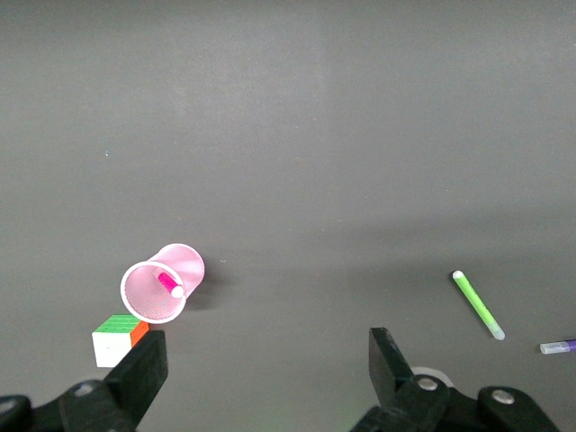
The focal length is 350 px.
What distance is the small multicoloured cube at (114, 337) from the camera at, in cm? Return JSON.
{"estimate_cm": 53.9}
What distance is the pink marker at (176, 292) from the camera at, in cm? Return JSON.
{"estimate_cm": 45.2}
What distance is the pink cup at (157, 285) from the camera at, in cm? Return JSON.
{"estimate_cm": 52.3}
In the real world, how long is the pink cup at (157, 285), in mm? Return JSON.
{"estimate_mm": 125}
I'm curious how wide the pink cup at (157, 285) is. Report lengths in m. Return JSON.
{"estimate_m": 0.082}
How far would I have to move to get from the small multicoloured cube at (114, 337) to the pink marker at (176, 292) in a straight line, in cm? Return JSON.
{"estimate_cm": 17.8}
